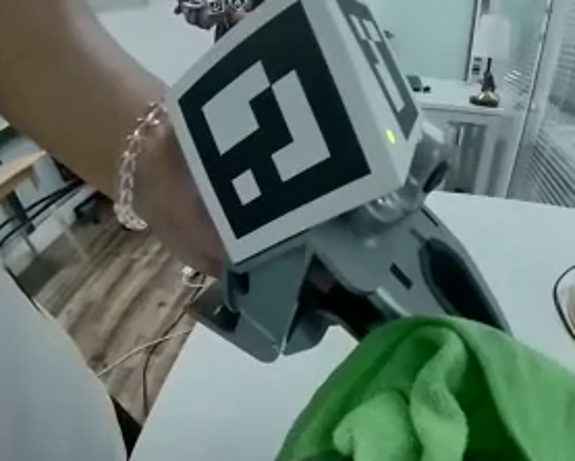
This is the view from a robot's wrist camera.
| which farther the spot at x=567, y=283 vs the spot at x=131, y=327 | The spot at x=131, y=327 |
| sensor-to-spot at x=287, y=104 distance | 8.8 cm |
| the spot at x=289, y=57 depth (from camera) | 8.5 cm |
| estimated depth of the spot at x=407, y=212 | 12.0 cm |
